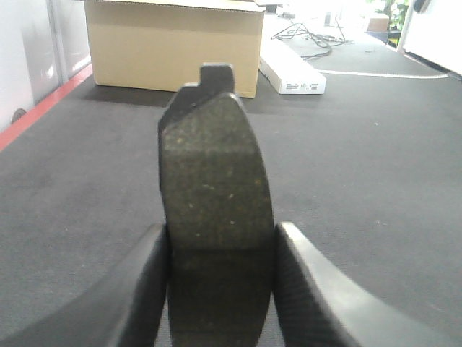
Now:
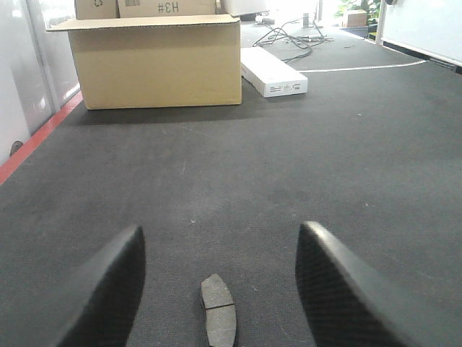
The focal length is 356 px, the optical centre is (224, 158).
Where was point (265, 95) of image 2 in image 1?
[280, 91]
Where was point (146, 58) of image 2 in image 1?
[163, 38]
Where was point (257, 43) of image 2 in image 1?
[276, 36]
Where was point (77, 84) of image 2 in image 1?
[88, 57]
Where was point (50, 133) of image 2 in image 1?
[55, 104]
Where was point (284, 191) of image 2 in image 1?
[292, 197]
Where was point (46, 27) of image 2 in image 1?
out of view
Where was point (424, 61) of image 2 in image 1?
[445, 75]
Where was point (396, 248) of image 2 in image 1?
[406, 273]
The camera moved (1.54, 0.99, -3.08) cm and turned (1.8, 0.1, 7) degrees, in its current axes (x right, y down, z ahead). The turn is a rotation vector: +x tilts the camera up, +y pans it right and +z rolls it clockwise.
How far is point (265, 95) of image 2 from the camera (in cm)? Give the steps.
Match in image 1: (280, 91)
Lens distortion: small
Corrected for the turn = (280, 91) rotated by (-1.8, -0.1, -7) degrees = (271, 96)
Shift in x = 271 - 265 = 6 px, too small to triangulate
Estimated depth ≈ 108.6 cm
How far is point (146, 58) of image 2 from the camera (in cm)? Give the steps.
Match in image 1: (163, 38)
Lens distortion: small
Corrected for the turn = (163, 38) rotated by (-1.8, -0.1, -7) degrees = (150, 59)
Shift in x = 150 - 146 = 4 px, too small to triangulate
Estimated depth ≈ 96.8 cm
